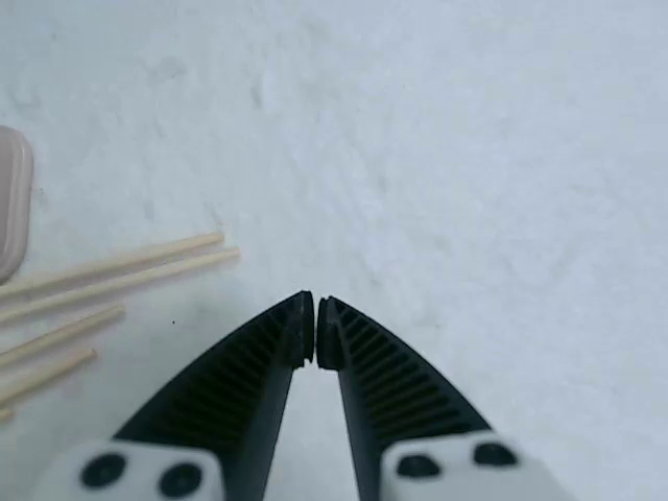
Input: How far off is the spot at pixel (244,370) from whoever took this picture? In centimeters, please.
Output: 10.3 centimeters
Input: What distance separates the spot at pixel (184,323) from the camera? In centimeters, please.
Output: 19.3 centimeters
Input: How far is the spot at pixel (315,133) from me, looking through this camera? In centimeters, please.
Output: 20.4 centimeters
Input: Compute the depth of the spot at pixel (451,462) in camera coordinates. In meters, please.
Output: 0.075 meters
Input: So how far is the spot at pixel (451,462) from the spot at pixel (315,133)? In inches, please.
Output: 6.1 inches
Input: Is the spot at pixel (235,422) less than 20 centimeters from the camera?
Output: yep
